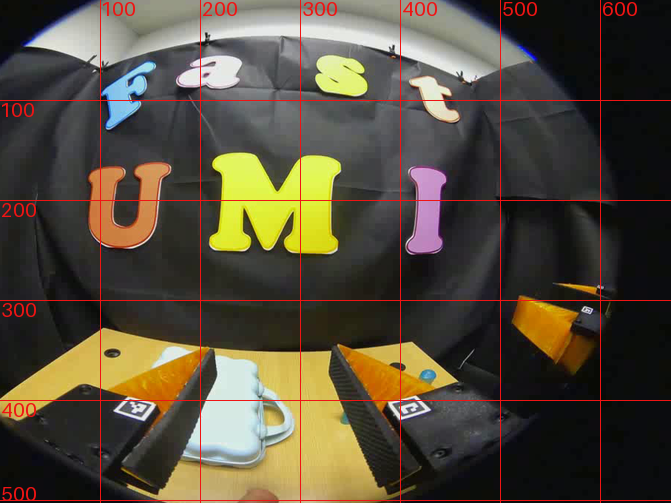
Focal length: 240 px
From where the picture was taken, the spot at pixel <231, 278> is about 556 millimetres away.
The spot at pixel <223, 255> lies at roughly 545 millimetres from the camera.
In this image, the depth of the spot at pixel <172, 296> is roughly 521 millimetres.
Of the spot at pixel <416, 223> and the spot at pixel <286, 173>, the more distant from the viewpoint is the spot at pixel <416, 223>.
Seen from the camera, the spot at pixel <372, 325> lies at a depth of 687 millimetres.
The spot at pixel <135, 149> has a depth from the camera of 452 millimetres.
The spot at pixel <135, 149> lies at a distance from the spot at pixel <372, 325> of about 950 millimetres.
